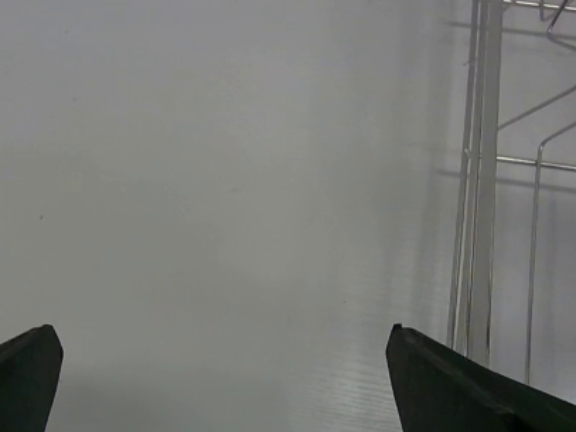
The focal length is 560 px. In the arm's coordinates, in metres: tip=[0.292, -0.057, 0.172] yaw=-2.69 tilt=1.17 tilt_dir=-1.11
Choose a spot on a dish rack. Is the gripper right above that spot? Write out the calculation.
Dish rack: pixel (575, 196)
Spot straight below the gripper: (234, 394)
Error right in the picture: about 0.206 m
Error up in the picture: about 0.115 m
Picture right, in the arm's axes = (cos(yaw), sin(yaw)) = (cos(-2.69), sin(-2.69)) = (-0.900, -0.436)
Picture up, in the arm's axes = (-sin(yaw), cos(yaw)) = (0.436, -0.900)
Move = error right * picture right + error up * picture up = 0.206 * (-0.900, -0.436) + 0.115 * (0.436, -0.900) = (-0.135, -0.193) m
Goal = tip + move = (0.292, -0.057) + (-0.135, -0.193) = (0.157, -0.250) m
Distance to move = sqrt((-0.135)^2 + (-0.193)^2) = 0.236 m
Lined up (within 0.02 m)? 0.236 >= 0.02, so no
